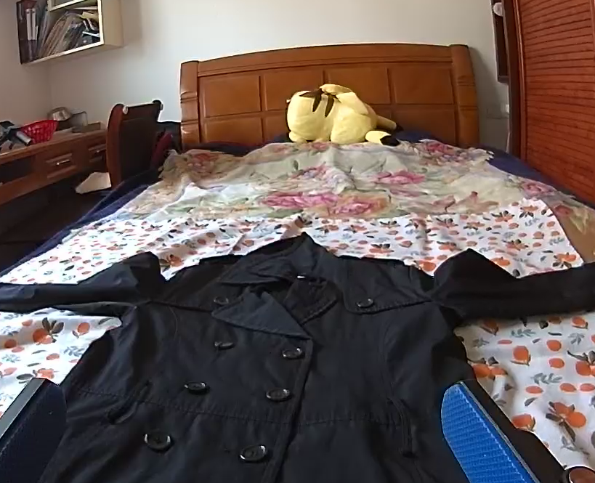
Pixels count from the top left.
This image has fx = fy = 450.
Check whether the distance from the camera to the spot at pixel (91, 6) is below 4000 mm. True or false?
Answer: true
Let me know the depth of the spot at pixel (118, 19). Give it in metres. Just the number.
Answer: 1.995
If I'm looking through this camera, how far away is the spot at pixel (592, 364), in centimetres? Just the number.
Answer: 36.1
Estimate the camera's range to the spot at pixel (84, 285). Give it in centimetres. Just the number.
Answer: 54.3
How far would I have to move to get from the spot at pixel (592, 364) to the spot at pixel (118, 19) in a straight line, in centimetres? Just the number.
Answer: 238.0
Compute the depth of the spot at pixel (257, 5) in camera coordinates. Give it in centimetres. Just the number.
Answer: 204.5
